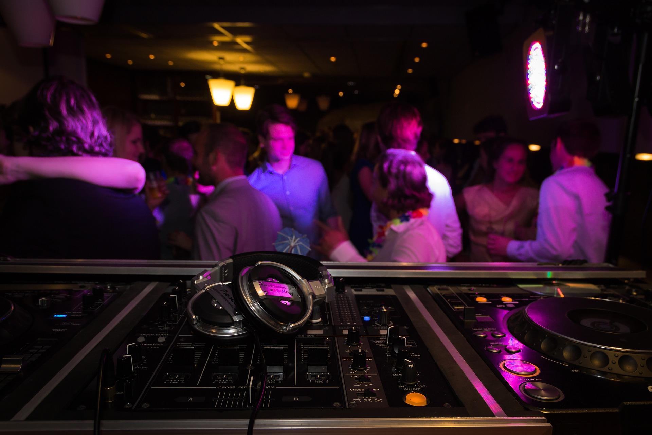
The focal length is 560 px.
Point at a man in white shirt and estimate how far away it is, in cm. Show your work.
Pixel: (442, 203)
Endpoints: (389, 104), (454, 255)
Size in the image = sqrt((454 - 389)**2 + (255 - 104)**2) = 164 px
Physical size ~ 77.4 cm
Depth = focal length * physical size / size in the image = 560 * 77.4 / 164 = 264.3 cm
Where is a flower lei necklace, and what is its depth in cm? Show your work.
Pixel: (386, 227)
Endpoints: (366, 254), (426, 208)
Size in the image = sqrt((426 - 366)**2 + (254 - 208)**2) = 76 px
Physical size ~ 30.5 cm
Depth = focal length * physical size / size in the image = 560 * 30.5 / 76 = 224.7 cm
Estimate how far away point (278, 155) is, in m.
2.828
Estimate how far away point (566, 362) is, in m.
1.180
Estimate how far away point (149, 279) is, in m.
1.498
